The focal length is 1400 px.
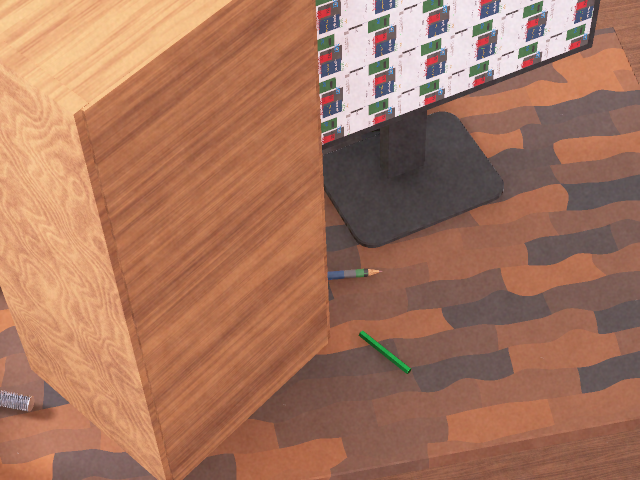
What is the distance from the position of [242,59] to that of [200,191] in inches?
5.53

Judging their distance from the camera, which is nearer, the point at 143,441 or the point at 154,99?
the point at 154,99

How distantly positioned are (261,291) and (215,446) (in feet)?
0.773

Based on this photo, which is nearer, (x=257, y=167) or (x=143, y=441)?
(x=257, y=167)

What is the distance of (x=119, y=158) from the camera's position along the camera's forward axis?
1.186 m

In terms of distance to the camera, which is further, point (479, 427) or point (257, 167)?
point (479, 427)

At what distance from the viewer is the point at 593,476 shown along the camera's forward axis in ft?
8.139

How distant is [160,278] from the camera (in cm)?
134.6

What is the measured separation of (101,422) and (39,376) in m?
0.123

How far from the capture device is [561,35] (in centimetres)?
180.1

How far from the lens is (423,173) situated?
1.888 metres

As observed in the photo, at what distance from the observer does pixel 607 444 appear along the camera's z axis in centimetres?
251.8

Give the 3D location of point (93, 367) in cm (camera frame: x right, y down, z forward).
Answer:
(-24.7, 13.9, 152.9)

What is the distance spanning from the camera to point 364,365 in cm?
172.1

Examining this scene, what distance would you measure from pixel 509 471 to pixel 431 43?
104.5 cm

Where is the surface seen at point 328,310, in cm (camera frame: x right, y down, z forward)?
(1.0, 8.5, 169.7)

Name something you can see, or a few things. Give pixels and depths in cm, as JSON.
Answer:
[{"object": "monitor", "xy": [413, 76], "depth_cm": 172.9}]

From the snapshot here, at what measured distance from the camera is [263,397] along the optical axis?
5.521ft
